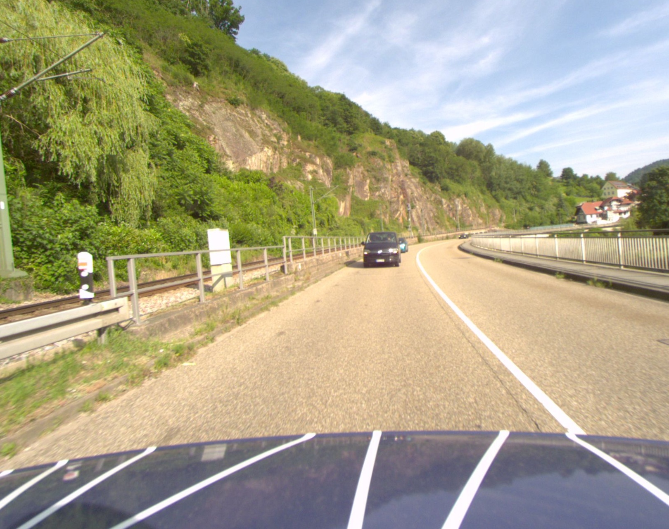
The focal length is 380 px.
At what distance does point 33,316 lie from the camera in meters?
9.48

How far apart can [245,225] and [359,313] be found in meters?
29.0

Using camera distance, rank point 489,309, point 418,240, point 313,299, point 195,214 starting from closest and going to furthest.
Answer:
1. point 489,309
2. point 313,299
3. point 195,214
4. point 418,240

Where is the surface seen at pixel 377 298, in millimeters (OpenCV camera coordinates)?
(1265, 930, 10565)

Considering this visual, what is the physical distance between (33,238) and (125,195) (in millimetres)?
7865

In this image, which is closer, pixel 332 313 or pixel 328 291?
pixel 332 313

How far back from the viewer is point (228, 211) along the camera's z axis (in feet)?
108

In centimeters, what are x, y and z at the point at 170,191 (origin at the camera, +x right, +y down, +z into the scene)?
(-988, -456, 2435)

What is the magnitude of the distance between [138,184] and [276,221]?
16745 millimetres

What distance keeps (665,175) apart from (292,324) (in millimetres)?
83248

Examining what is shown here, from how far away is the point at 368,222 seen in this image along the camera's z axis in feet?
231

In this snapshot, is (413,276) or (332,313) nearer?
(332,313)

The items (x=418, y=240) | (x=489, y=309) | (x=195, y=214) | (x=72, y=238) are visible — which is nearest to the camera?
(x=489, y=309)

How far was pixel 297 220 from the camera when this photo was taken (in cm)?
4717

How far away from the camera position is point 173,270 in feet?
62.4

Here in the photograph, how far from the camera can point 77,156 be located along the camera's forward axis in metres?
15.4

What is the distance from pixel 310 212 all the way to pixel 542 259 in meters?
38.8

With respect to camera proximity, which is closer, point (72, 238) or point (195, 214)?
point (72, 238)

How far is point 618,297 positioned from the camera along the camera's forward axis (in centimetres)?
827

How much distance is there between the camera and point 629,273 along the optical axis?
10.2 m

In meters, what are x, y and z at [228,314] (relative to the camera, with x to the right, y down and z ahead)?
(-2.25, 1.07, 8.62)

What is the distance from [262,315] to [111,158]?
52.2 ft

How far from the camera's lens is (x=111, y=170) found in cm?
1968
